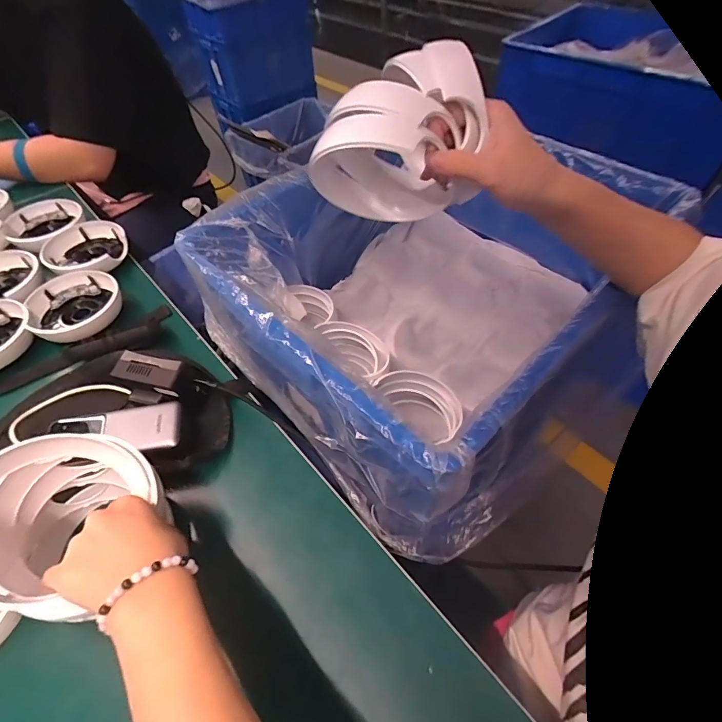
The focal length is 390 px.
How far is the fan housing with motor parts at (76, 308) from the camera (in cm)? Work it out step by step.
Edges: (24, 303), (123, 303)
Real size ≈ 13.5 cm
Apparent size = 123 − 24 = 99 px
Depth = focal length × real size / apparent size = 390 × 13.5 / 99 = 53.2 cm
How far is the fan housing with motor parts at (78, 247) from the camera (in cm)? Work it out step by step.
Edges: (39, 252), (128, 248)
Real size ≈ 13.7 cm
Apparent size = √((128 − 39)² + (252 − 248)²) = 89 px
Depth = focal length × real size / apparent size = 390 × 13.7 / 89 = 60.0 cm
